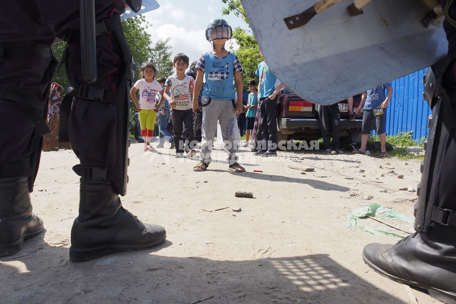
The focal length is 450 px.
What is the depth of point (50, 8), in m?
1.880
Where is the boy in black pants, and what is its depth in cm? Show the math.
Location: (267, 109)
Endpoints: (260, 49), (269, 155)
Size in pixels = √((269 − 260)² + (155 − 49)²) = 106 px
Real size ≈ 103.0 cm
Distance from the camera = focal length × real size ÷ size in pixels = 450 × 103.0 ÷ 106 = 437.3 cm
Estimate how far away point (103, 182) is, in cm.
192.7
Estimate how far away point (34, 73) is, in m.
2.000
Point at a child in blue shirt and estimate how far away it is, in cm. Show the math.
Location: (218, 94)
Endpoints: (218, 19), (230, 169)
Size in pixels = √((230 − 218)² + (169 − 19)²) = 150 px
Real size ≈ 113.8 cm
Distance from the camera = focal length × real size ÷ size in pixels = 450 × 113.8 ÷ 150 = 341.4 cm
